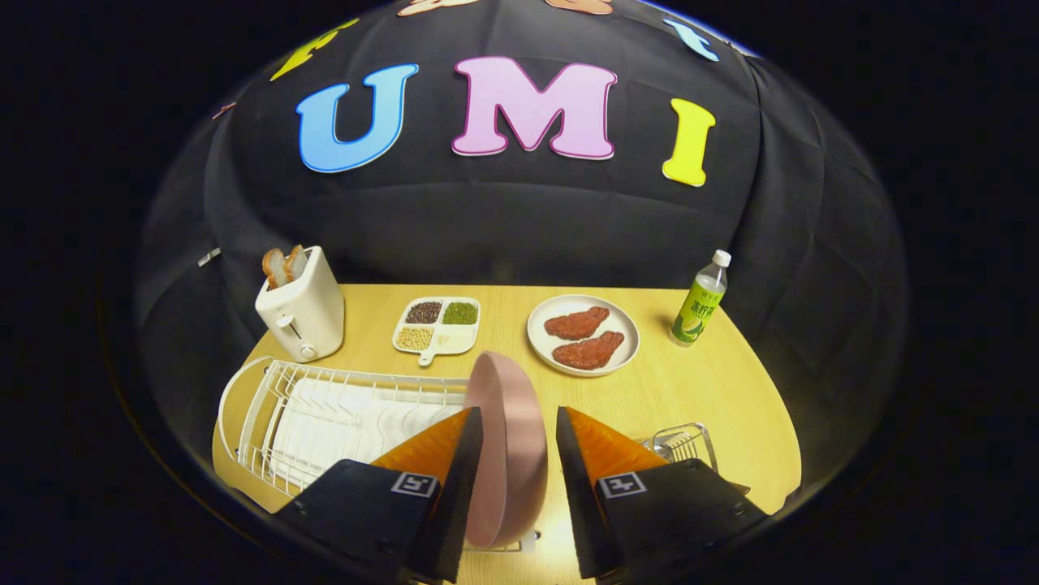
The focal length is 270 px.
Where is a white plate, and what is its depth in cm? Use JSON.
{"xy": [571, 303], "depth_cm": 50.3}
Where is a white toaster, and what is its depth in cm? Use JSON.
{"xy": [301, 309], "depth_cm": 30.6}
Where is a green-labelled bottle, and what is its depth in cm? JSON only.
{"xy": [712, 283], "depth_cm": 35.3}
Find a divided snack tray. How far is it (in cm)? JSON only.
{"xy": [452, 338], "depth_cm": 42.1}
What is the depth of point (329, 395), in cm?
30.1
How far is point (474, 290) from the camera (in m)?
0.560
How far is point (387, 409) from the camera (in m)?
0.305
